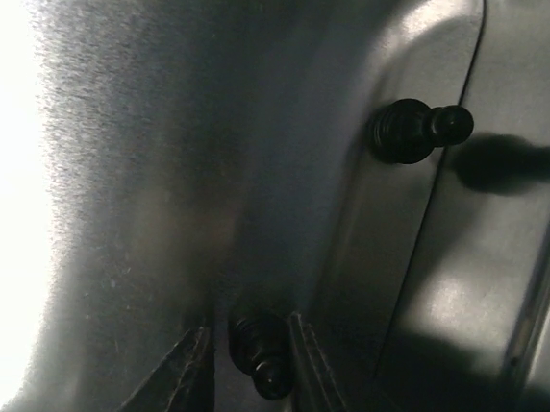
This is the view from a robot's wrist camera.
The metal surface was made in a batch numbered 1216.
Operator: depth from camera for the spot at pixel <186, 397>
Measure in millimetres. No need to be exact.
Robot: 65 millimeters
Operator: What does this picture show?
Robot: Two small black objects that look like chess pawns are on a shiny grey metal surface, with dark gripper fingers on either side of the lower one.
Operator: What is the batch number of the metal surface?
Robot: The metal surface's batch number is 1216.
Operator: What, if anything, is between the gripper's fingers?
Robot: A small black pawn-like piece
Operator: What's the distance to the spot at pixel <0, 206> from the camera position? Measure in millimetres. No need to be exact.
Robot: 94 millimeters
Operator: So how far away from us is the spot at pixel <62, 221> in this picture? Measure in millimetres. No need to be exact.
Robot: 98 millimeters
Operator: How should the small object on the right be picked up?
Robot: Grip it gently around its narrow neck
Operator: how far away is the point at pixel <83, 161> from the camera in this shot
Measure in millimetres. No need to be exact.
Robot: 97 millimeters
